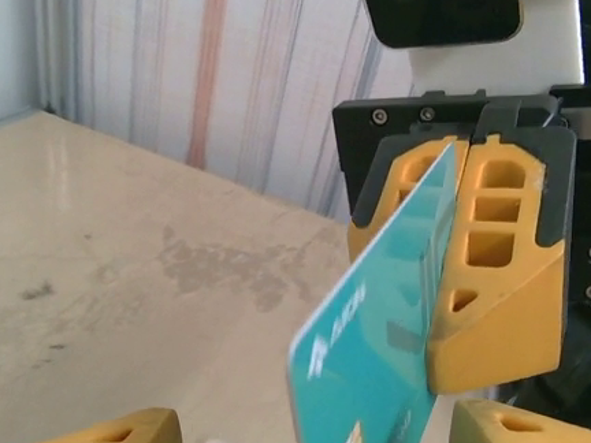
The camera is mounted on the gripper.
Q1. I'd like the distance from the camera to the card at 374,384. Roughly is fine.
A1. Roughly 8 centimeters from the viewpoint.

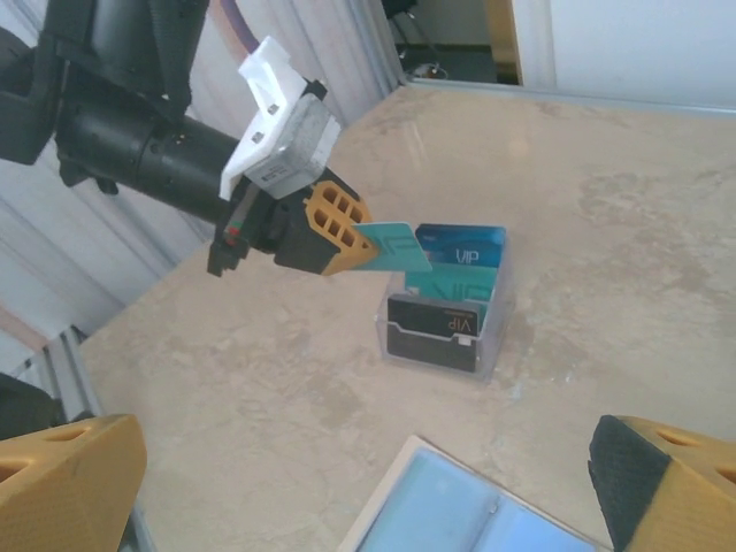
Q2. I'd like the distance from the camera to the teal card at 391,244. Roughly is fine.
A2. Roughly 30 centimeters from the viewpoint.

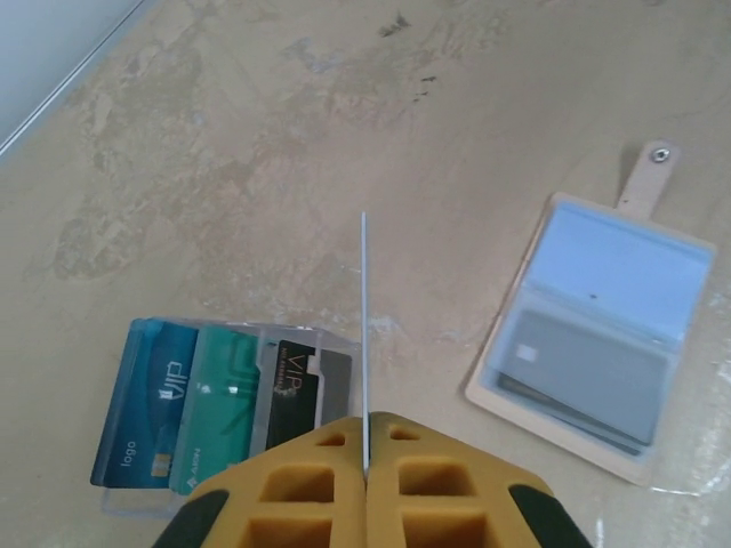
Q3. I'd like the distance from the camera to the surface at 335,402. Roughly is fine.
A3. Roughly 27 centimeters from the viewpoint.

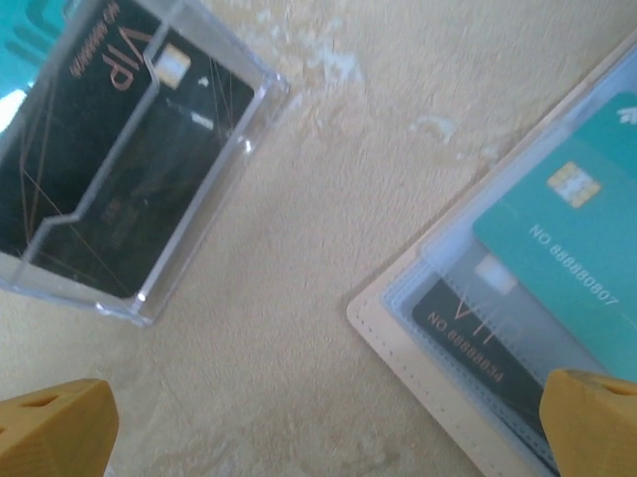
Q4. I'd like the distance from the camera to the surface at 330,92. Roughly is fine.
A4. Roughly 16 centimeters from the viewpoint.

